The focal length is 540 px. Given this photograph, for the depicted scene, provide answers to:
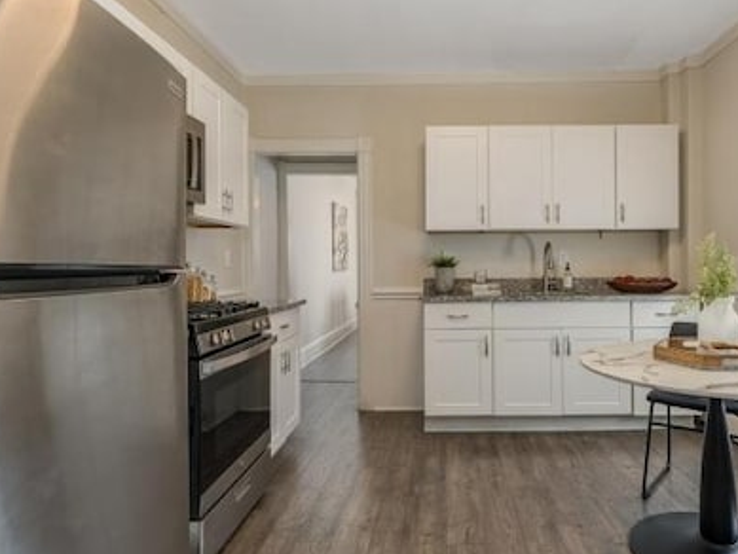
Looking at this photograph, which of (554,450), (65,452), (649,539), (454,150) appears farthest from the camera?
(454,150)

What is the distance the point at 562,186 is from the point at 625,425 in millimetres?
1707

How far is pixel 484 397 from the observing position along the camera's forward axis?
3567 millimetres

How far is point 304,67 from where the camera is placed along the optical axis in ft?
13.4

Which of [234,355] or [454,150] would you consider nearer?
[234,355]

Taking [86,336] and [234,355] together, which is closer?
[86,336]

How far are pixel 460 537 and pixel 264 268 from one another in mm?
3204

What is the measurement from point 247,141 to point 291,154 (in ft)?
1.16

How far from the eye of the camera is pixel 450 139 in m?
3.83

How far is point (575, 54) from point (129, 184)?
131 inches

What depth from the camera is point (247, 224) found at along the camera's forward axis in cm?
396

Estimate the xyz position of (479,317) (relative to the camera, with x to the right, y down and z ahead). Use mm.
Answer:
(756, 272, 3584)

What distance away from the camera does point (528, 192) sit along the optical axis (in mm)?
3752

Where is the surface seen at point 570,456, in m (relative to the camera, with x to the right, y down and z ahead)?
(1.19, 1.05, 3.08)

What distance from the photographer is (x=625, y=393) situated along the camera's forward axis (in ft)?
11.3

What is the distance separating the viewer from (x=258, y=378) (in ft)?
9.01

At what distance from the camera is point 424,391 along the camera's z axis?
395 centimetres

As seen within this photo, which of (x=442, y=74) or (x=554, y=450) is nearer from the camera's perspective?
(x=554, y=450)

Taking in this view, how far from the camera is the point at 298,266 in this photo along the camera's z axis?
6.15 metres

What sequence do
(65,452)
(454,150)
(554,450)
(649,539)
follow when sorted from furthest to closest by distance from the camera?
(454,150) → (554,450) → (649,539) → (65,452)

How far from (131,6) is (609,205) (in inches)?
122

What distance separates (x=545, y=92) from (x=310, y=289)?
366cm

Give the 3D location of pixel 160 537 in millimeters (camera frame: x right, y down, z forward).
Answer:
(-456, 586, 1321)
